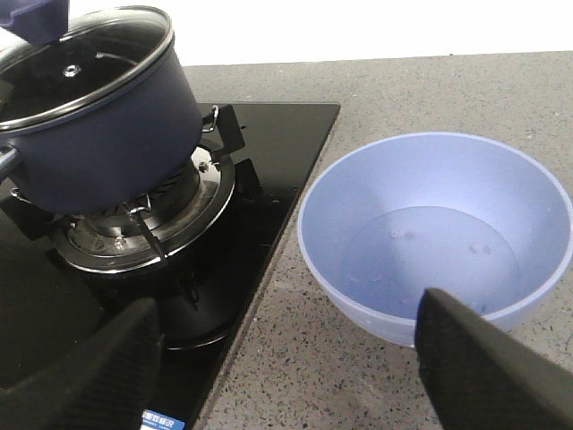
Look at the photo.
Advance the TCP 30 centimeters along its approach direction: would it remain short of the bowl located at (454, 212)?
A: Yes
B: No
B
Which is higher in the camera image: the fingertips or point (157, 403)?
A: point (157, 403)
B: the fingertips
B
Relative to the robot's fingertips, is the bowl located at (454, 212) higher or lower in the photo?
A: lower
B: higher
B
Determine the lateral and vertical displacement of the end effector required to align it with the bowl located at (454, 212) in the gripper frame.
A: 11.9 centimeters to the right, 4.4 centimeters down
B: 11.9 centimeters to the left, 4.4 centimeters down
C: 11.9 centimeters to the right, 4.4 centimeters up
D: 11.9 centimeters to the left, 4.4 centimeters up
A
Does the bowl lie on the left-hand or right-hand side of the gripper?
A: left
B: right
B
